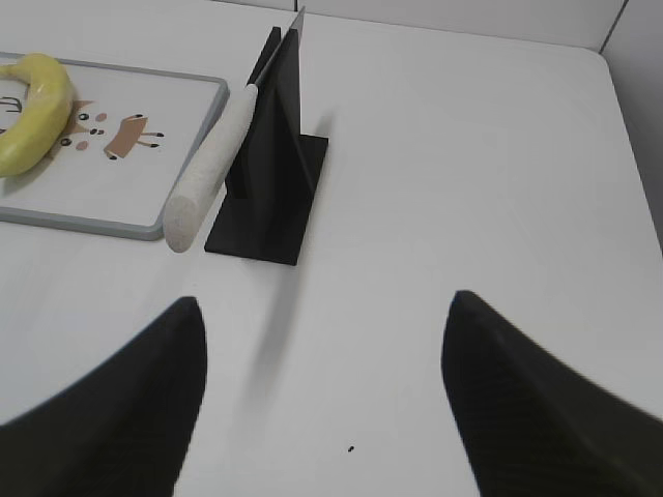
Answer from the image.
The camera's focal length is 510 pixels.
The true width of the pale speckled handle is 2.0 cm.
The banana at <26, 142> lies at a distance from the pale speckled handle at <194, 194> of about 27.3 cm.
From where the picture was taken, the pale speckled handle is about 26.1 cm away.
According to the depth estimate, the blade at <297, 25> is 44.9 cm from the camera.
